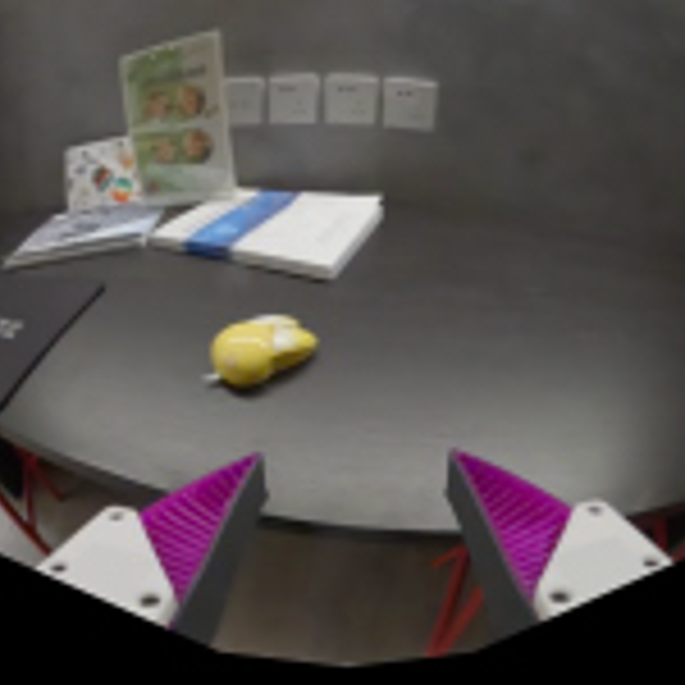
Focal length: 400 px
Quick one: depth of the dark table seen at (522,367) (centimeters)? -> 36.2 cm
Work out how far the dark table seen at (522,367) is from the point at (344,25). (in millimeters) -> 602 mm
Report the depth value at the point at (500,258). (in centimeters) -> 54.5 cm
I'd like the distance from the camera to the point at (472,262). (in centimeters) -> 53.1 cm
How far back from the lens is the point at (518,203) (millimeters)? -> 669 mm
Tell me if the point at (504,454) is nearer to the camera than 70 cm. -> yes
